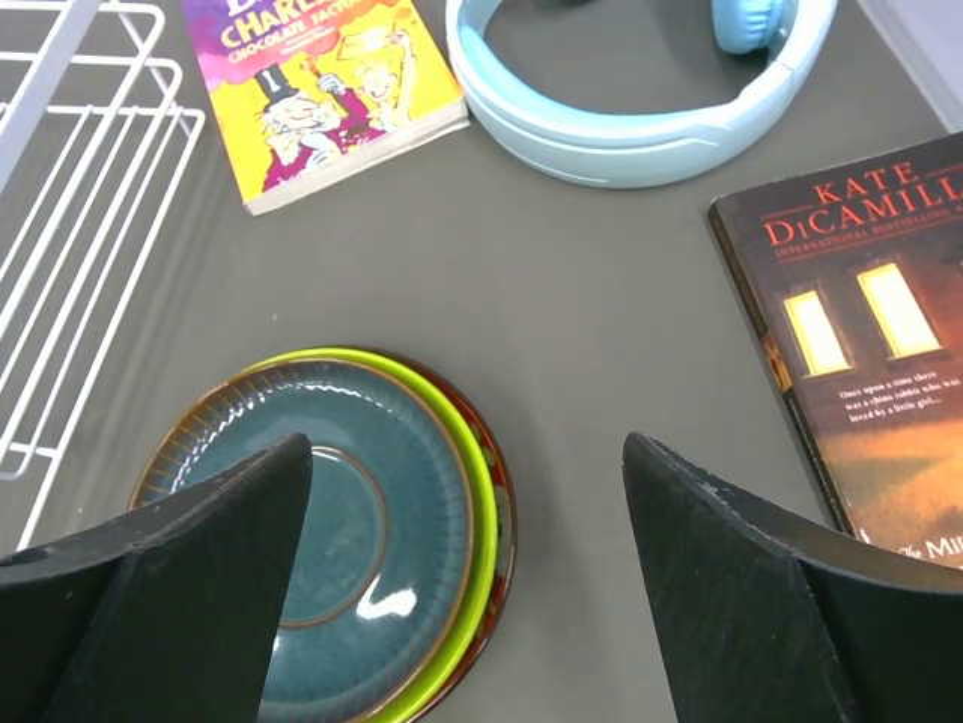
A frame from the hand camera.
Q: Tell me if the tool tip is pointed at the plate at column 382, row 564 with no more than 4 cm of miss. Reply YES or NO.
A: NO
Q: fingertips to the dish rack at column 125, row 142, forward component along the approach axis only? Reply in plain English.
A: Around 24.4 cm forward.
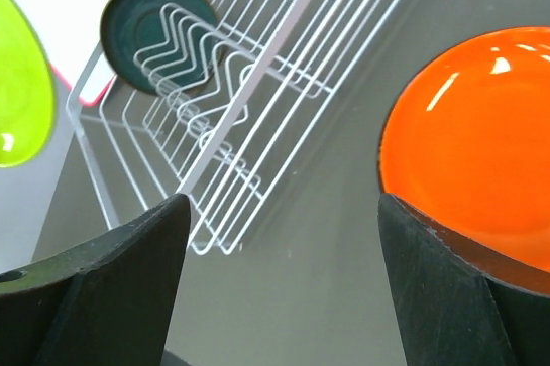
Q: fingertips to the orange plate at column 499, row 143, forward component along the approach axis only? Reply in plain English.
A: Around 7.6 cm forward.
